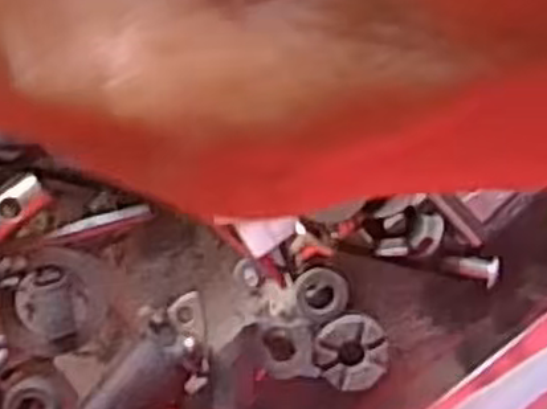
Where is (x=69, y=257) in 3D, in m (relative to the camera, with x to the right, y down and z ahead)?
(-0.059, 0.015, 0.290)

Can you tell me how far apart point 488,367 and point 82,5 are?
0.26m

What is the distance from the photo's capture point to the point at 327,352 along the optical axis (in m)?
0.29

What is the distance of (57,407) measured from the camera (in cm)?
29.1

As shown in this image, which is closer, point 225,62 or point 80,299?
point 225,62

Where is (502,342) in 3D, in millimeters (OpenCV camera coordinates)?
(71, 42, 303)

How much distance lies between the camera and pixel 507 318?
30.2 centimetres

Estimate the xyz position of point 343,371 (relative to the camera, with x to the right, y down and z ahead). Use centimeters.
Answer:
(2.1, 4.9, 29.1)

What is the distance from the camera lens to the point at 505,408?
1.012 feet

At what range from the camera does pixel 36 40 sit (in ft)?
0.23

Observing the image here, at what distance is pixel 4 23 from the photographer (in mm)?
70

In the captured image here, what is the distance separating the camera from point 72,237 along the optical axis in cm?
29.1

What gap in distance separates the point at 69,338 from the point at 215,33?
0.23m

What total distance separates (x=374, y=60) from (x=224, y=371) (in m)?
0.22

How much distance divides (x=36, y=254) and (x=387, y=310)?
10.5 cm

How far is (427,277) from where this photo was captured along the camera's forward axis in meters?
0.30

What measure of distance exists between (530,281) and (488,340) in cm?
2.3

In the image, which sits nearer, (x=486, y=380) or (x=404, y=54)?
(x=404, y=54)

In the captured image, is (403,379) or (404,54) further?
(403,379)

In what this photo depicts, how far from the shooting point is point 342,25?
73mm
